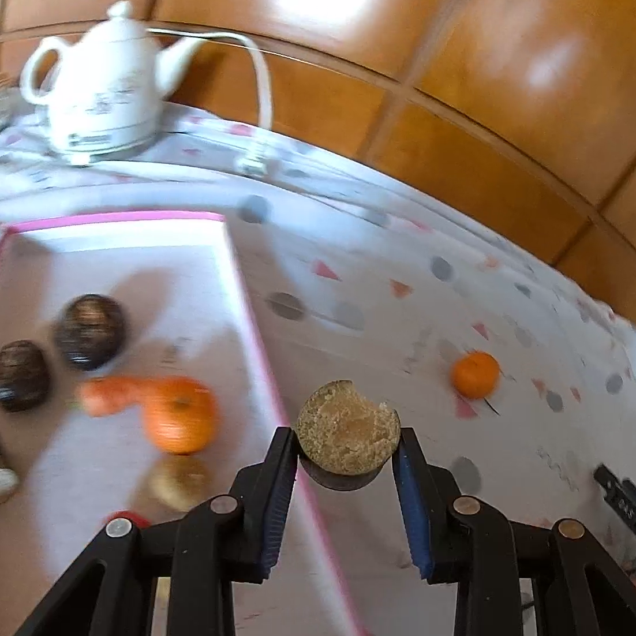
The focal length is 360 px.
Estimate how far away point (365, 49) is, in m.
0.330
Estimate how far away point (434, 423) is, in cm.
25.4
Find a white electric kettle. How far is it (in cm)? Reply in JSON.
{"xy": [103, 101], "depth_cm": 24.0}
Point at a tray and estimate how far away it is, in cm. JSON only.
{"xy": [167, 265], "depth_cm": 23.8}
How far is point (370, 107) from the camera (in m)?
0.392
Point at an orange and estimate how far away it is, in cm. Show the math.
Position in the image: (475, 373)
Edge pixels: (475, 351), (475, 399)
Size in the image = 399 − 351 = 48 px
Physical size ≈ 3.9 cm
Distance from the camera = focal length × physical size ÷ size in the image = 360 × 3.9 ÷ 48 = 29.2 cm
